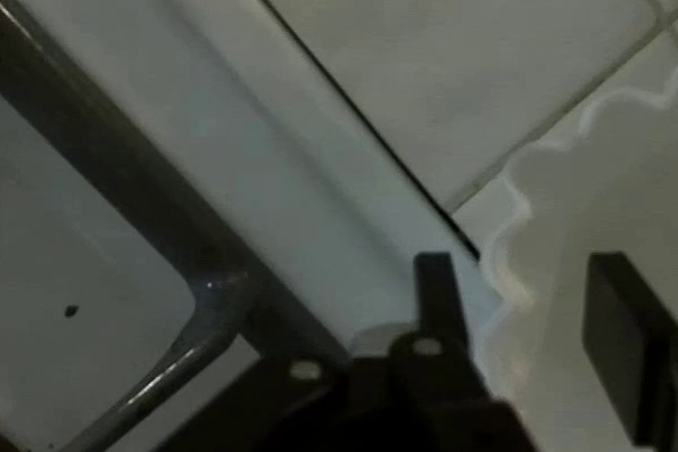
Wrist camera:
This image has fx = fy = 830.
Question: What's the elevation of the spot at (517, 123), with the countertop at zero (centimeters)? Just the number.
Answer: 0.0

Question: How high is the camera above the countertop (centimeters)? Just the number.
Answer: 21.8

